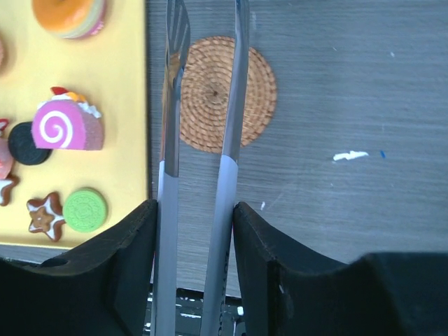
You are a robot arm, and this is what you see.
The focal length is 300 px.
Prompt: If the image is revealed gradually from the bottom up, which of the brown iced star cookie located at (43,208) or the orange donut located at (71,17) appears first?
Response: the brown iced star cookie

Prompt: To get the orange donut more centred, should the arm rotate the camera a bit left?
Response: yes

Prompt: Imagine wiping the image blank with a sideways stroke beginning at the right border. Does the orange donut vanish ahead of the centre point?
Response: no

